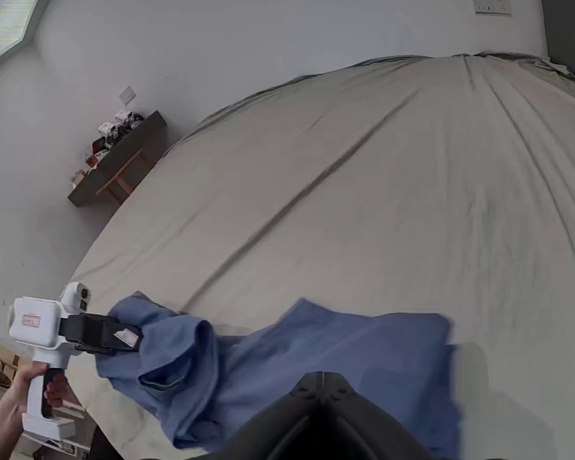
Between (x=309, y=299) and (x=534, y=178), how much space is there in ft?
1.203

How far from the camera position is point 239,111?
1.194m

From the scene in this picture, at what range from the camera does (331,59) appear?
107.8 centimetres

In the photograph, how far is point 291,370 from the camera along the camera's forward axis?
0.725 ft

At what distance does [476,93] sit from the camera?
0.477m

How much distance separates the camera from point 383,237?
29.7cm

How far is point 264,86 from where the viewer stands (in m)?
1.300

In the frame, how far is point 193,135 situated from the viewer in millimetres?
1307

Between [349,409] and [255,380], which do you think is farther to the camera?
[255,380]

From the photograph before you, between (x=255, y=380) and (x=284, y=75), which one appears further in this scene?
(x=284, y=75)

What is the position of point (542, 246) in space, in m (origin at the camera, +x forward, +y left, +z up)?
(0.187, -0.281, -0.004)

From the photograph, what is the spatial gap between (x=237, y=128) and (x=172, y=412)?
3.109 feet

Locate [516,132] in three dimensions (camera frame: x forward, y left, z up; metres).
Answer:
(0.325, -0.408, 0.205)

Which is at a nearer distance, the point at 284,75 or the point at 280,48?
the point at 280,48

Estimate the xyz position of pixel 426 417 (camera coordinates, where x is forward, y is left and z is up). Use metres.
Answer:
(0.140, -0.105, -0.143)

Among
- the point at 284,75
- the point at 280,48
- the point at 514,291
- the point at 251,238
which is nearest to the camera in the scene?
the point at 514,291

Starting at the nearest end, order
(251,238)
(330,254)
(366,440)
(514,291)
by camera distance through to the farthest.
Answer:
(366,440), (514,291), (330,254), (251,238)

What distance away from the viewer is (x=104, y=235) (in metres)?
0.945

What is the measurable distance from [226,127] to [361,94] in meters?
0.589

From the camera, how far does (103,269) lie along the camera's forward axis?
695mm

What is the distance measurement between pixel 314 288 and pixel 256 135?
2.014ft

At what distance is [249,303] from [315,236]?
0.415ft

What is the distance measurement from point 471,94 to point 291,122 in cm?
50.3
